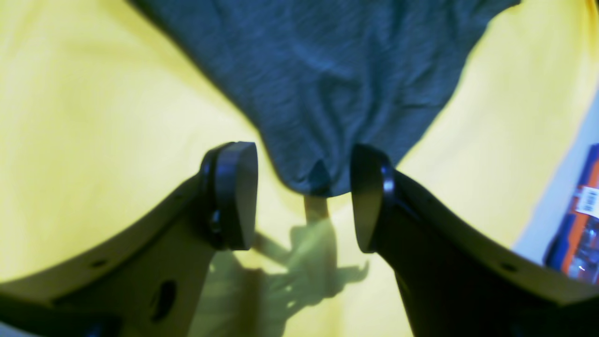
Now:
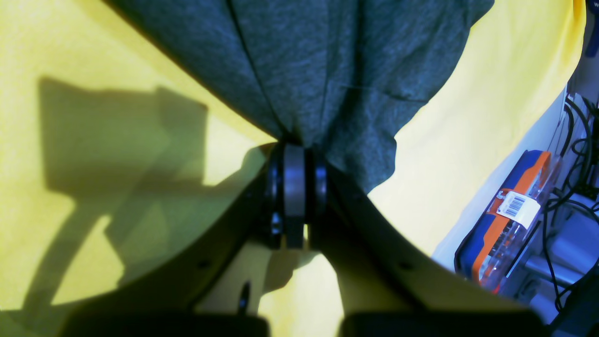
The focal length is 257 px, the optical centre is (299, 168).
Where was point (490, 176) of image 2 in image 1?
[555, 172]
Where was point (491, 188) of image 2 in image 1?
[563, 186]
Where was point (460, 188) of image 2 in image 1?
[517, 183]
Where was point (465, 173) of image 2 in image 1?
[518, 168]
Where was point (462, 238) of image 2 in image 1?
[542, 242]
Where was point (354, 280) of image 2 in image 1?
on the gripper
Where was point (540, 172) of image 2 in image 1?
out of view
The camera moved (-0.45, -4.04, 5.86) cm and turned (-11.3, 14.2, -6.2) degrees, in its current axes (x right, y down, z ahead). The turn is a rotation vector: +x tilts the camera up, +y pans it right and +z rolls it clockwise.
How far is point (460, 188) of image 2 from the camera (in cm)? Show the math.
In image 1: (517, 183)
Lens distortion: small
Without the rotation = (517, 183) rotated by (11.3, -14.2, 6.2) degrees = (425, 150)
Disparity in y = 150 - 188 = -38 px
Pixels from centre = 150 - 168 = -18 px
Depth = (focal length * move down - pixels from centre * move ahead) / disparity = (257 * (-4.04) - (-18) * 5.86) / (-38) = (-1038.28 - (-105.48)) / (-38) = -932.8 / (-38) = 24.5 cm
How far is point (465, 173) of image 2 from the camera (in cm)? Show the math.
In image 1: (518, 168)
Lens distortion: small
Without the rotation = (518, 168) rotated by (11.3, -14.2, 6.2) degrees = (429, 138)
Disparity in x = 429 - 465 = -36 px
Pixels from centre = 429 - 299 = 130 px
Depth = (focal length * move right - pixels from centre * move ahead) / disparity = (257 * (-0.45) - 130 * 5.86) / (-36) = (-115.65 - 761.8) / (-36) = -877.45 / (-36) = 24.4 cm
